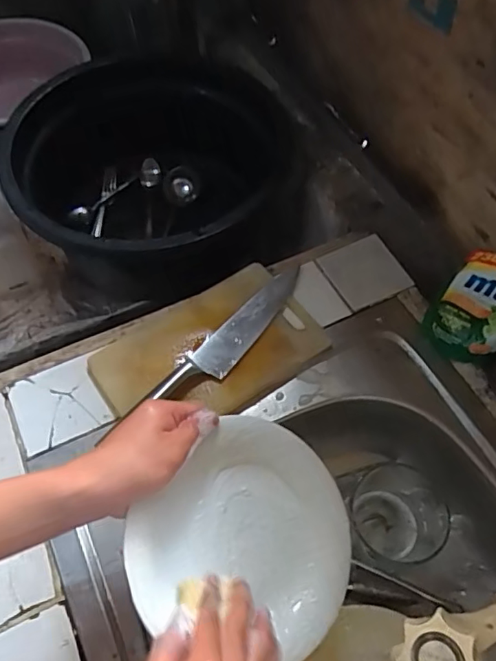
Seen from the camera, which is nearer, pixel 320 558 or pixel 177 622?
pixel 177 622

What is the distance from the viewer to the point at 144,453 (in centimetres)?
38.7

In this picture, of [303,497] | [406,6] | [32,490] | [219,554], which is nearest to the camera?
[32,490]

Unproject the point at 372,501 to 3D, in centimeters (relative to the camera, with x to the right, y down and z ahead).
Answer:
(14.6, 20.1, 62.0)

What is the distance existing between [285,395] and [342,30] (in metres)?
0.491

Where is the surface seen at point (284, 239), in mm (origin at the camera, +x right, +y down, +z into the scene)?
(57, -142, 830)

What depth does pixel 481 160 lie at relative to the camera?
55.3 centimetres

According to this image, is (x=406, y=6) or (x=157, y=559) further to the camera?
(x=406, y=6)

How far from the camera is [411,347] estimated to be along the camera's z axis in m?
0.620

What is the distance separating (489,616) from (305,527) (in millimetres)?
154

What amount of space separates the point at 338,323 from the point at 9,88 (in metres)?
0.992

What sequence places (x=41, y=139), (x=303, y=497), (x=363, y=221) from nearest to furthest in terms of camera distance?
(x=303, y=497), (x=363, y=221), (x=41, y=139)

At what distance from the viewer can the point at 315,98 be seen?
2.854ft

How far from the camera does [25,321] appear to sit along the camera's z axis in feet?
2.774

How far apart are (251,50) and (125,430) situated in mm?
815

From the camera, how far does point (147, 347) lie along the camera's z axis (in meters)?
0.610

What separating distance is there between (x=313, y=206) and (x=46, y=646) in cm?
63.5

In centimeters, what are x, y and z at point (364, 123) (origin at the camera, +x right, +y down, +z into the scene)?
(16.6, -29.5, 75.9)

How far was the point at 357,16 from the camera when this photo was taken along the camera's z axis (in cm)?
65.5

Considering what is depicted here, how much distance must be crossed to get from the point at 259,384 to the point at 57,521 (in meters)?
0.266

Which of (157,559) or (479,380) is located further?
(479,380)

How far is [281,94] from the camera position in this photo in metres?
0.939

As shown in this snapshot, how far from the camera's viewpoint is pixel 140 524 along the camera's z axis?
1.284 feet
